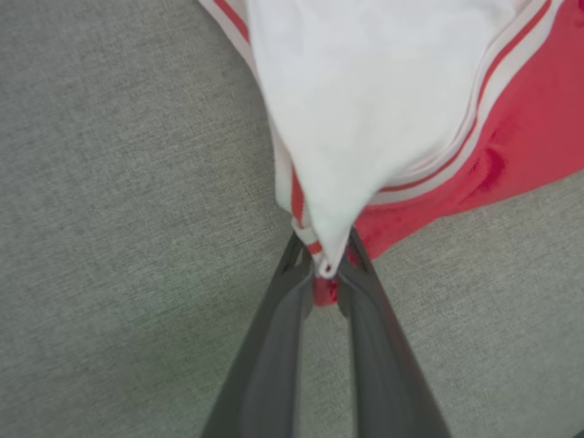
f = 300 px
Is point (493, 30) less than 20 cm from the camera? Answer yes or no.
yes
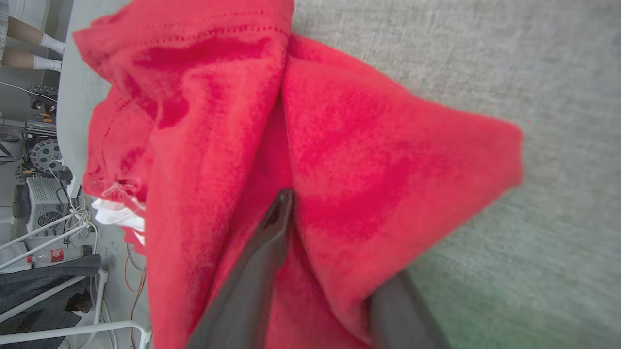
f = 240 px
Is point (277, 71) less than 10 cm from the camera? Answer yes or no.
yes
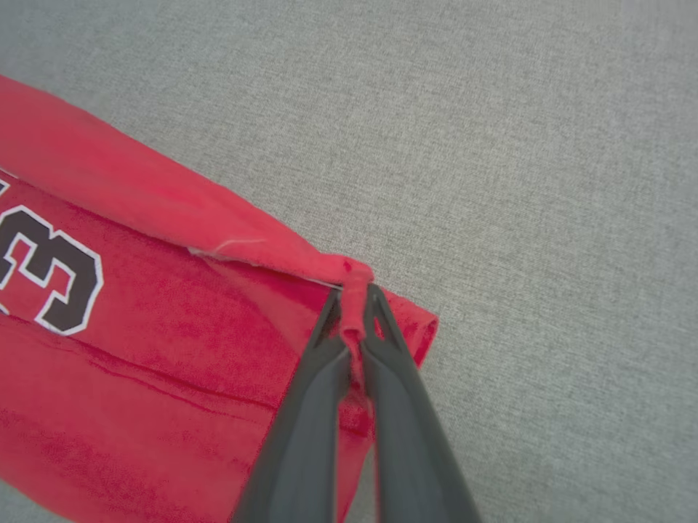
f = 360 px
Is point (462, 349) less than 20 cm from the camera? Answer yes or no.
yes
